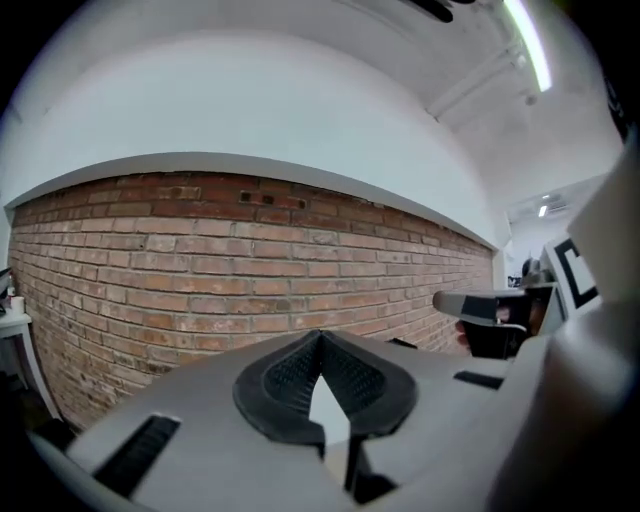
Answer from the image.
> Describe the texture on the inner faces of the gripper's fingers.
The inner faces have a raised, bumpy grid-like texture.
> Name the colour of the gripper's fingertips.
Black
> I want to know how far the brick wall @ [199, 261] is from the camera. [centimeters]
38.8 cm
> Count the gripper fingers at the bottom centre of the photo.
There are two gripper fingers.
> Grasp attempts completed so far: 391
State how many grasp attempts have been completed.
391 grasp attempts
